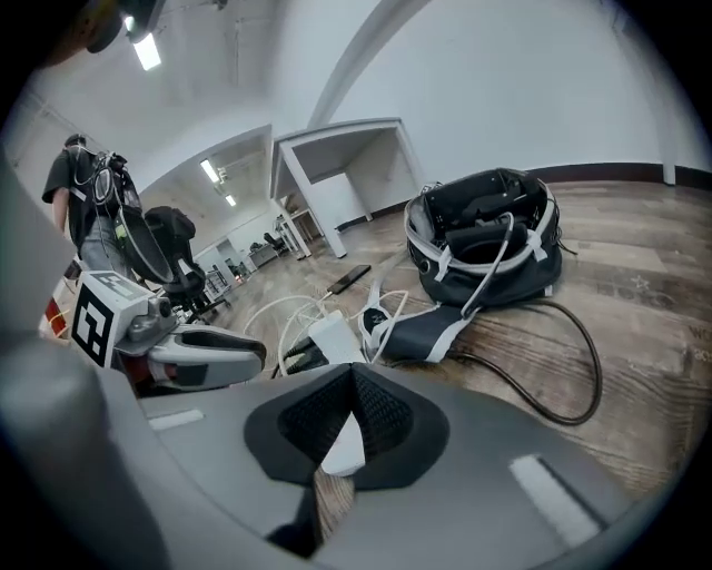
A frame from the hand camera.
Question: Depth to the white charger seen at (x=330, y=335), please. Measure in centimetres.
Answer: 22 cm

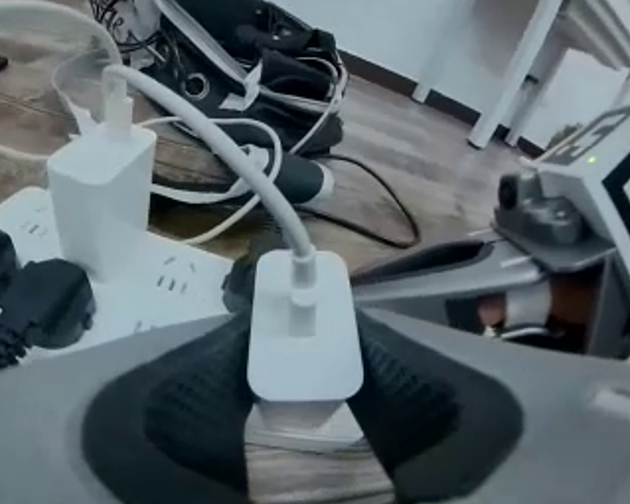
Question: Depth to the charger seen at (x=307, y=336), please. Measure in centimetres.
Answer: 9 cm

